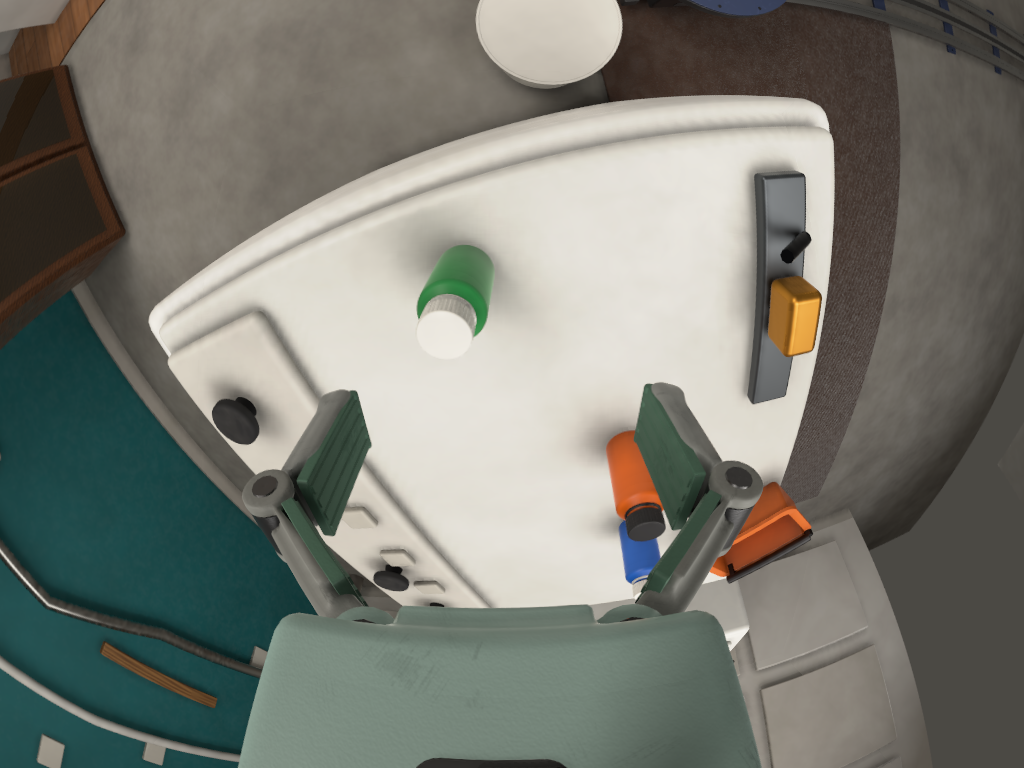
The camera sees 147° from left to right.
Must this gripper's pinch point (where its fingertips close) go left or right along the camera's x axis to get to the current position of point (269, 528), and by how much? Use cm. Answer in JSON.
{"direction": "left", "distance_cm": 5.9}

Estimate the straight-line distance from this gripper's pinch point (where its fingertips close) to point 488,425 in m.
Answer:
0.220

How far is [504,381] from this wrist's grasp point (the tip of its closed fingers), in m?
0.187

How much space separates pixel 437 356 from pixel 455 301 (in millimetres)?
30

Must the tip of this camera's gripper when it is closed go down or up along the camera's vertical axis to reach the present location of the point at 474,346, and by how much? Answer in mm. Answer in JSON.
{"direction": "up", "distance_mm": 39}

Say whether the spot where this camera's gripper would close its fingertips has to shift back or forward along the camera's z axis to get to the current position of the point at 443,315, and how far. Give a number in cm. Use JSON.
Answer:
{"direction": "forward", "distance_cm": 5.2}

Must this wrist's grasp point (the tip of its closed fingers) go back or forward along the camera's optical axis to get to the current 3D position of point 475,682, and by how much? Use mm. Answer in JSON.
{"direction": "back", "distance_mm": 94}

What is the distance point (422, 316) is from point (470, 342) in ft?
0.089

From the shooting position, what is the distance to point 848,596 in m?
1.566

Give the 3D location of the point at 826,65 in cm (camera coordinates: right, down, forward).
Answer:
(92.4, -93.6, 63.6)

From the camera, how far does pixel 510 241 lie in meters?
0.250

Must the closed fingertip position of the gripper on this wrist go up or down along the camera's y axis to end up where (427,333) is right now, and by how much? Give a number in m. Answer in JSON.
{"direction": "up", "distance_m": 0.036}

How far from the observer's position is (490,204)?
234 mm

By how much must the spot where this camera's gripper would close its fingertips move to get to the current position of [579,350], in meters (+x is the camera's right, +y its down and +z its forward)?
(0.055, -0.036, 0.165)

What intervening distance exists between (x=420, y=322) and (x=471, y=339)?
27 millimetres

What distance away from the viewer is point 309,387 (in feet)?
1.068

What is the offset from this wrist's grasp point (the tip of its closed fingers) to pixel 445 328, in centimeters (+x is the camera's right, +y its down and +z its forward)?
(-2.9, -3.8, 5.7)

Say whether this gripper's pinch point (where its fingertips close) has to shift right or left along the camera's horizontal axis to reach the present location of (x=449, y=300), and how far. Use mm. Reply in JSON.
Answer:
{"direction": "left", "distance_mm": 28}

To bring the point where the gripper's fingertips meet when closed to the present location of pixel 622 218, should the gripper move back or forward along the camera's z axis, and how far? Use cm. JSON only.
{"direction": "forward", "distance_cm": 10.0}

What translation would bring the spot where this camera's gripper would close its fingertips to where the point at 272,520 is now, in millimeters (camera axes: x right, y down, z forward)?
(-57, 24, -51)
